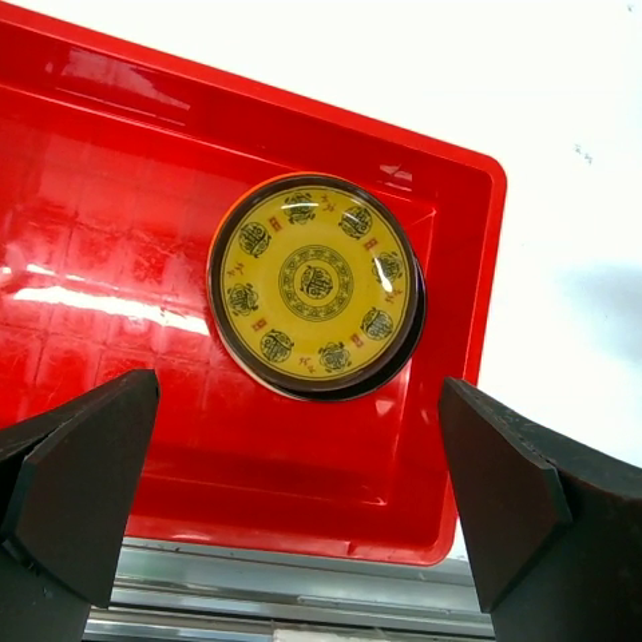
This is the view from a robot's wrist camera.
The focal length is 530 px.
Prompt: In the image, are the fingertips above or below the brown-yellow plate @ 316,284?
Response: below

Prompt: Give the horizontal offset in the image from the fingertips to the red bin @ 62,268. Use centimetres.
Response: left by 17.4

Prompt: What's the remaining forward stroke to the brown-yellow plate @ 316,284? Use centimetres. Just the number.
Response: 17.8

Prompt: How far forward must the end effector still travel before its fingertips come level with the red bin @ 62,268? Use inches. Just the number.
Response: 7.1

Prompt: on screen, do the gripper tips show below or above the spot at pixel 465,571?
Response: above

